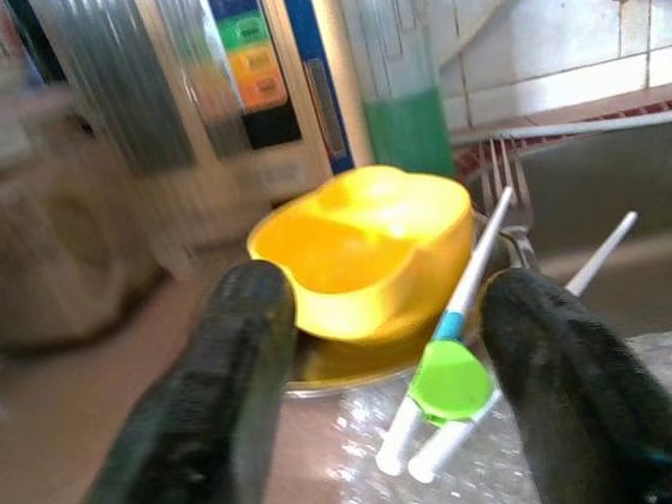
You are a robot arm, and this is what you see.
Query: How far is the spot at [55, 110] from where the picture was taken in millimetres? Just the number.
Result: 293
Query: How far away does the spot at [132, 360] sit from the point where this was shot in millimetres? Just the number.
Result: 286
Query: What's the spatial distance between the spot at [548, 10] and the spot at [232, 135] in millimetres? Just the number.
Result: 352
Query: Looking at this photo, what's the depth of the spot at [132, 252] in millimetres? Just the number.
Result: 328
Query: Could you estimate how far the spot at [373, 458] is from the camera in millimetres? Just the number.
Result: 161
Query: camera distance: the spot at [232, 135] less than the spot at [261, 312]? Write 1 for yes and 0 for no.
Result: 0
Query: Give the depth of the spot at [548, 10] relative to the camera. [millimetres] Just the number.
Result: 478
